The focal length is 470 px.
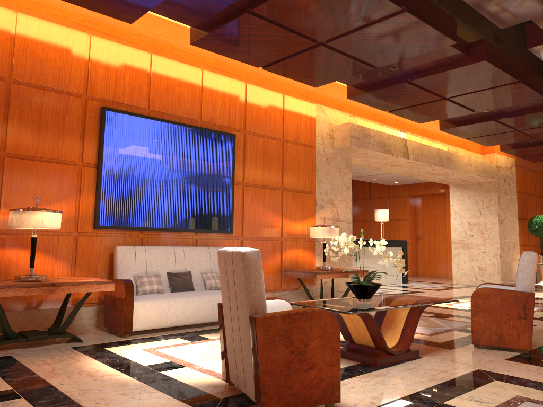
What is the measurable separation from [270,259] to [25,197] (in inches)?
141

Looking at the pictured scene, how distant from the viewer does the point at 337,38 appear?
5.26 metres

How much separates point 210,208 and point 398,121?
17.4 feet

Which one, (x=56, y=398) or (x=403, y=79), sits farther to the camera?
(x=403, y=79)

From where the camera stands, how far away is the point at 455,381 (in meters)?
3.49

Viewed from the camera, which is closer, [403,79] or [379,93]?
[403,79]

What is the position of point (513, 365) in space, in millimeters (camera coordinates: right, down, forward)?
(2057, 1536, 3992)

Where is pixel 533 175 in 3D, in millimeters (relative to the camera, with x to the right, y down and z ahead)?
(8407, -291, 15095)

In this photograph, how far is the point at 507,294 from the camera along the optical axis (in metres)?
4.54

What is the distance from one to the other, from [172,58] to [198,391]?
4.56 m

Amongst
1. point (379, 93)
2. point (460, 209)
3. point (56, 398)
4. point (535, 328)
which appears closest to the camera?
point (56, 398)

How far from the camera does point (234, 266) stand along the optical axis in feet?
9.69

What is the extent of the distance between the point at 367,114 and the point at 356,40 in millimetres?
4155

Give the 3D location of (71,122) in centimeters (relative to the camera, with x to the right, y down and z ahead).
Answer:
(-229, -72, 538)

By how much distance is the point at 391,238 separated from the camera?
16115mm

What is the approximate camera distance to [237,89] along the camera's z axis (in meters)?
7.08

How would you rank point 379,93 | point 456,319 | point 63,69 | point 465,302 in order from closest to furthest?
point 63,69
point 456,319
point 379,93
point 465,302

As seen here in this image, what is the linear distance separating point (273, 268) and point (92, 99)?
359cm

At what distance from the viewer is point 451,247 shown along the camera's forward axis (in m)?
13.1

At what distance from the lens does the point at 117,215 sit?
5.60 meters

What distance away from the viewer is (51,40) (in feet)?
17.4

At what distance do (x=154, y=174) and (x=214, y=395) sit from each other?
345cm
